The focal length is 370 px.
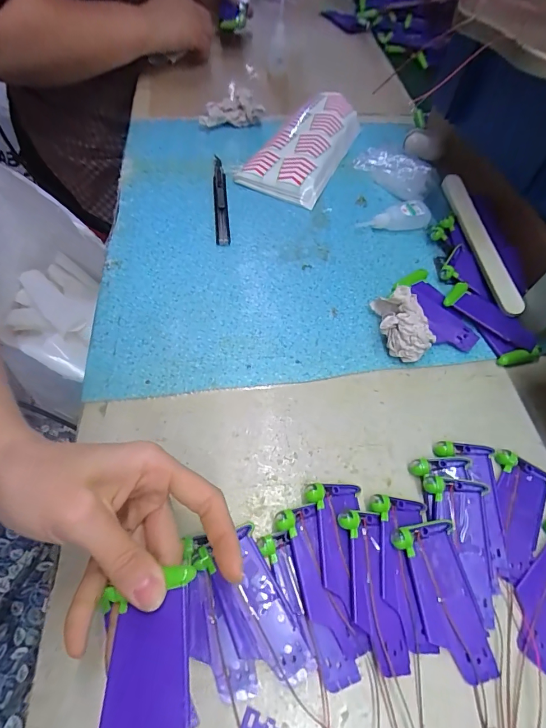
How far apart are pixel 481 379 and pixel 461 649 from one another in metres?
0.208

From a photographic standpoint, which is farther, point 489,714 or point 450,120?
point 450,120

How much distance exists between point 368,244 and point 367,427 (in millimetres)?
219

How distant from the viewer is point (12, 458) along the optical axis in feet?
0.603

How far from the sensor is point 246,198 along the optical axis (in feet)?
1.444

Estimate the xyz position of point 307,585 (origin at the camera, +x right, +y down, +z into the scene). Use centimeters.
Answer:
(2.2, 14.3, 24.1)

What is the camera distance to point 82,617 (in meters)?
0.177

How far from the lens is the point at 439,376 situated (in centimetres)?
34.1

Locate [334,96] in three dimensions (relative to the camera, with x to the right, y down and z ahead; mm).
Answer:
(83, -361, 505)

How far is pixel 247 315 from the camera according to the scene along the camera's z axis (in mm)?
359

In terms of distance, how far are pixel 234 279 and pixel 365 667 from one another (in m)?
0.326

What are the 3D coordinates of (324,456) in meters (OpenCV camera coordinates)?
(0.040, 0.073, 0.295)

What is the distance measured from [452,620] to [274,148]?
1.689 feet

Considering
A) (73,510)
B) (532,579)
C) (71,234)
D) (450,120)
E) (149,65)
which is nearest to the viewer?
(73,510)

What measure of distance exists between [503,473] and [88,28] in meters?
0.741

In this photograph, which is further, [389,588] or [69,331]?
[69,331]

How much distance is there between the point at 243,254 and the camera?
1.305 ft

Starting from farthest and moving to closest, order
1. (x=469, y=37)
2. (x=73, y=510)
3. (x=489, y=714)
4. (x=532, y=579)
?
(x=469, y=37) > (x=532, y=579) > (x=489, y=714) > (x=73, y=510)

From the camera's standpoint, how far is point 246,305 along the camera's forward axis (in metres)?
0.364

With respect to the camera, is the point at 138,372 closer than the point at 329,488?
No

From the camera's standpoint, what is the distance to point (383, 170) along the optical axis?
0.478m

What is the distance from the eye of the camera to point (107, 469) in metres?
0.189

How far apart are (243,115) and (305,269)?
266 millimetres
